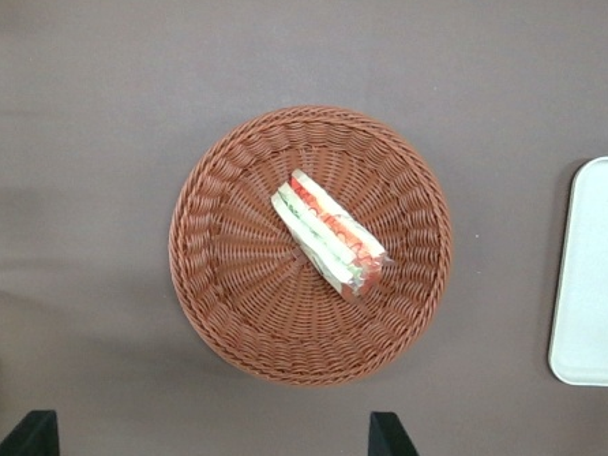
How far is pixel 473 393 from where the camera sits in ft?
2.10

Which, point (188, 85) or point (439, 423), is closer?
point (188, 85)

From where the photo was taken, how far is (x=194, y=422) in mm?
613

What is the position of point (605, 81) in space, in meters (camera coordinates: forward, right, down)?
(0.618, 0.331, -0.161)

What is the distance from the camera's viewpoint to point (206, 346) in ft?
1.99

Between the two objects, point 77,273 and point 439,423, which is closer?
point 77,273

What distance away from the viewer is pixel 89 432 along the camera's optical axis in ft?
1.98

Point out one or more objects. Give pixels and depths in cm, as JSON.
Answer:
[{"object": "wicker basket", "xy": [226, 271], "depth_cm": 58.7}]

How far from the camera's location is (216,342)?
1.803 feet

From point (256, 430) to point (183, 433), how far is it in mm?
88

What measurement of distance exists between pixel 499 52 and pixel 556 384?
39.0cm

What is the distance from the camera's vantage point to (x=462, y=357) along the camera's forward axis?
2.085ft

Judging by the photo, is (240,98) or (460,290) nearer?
(240,98)

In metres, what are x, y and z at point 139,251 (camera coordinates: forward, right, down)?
(0.588, -0.188, 0.027)

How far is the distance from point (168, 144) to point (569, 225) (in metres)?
0.46

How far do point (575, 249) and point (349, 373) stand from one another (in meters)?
0.30

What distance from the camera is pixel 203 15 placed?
1.875 feet

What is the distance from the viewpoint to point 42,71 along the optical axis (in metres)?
0.56
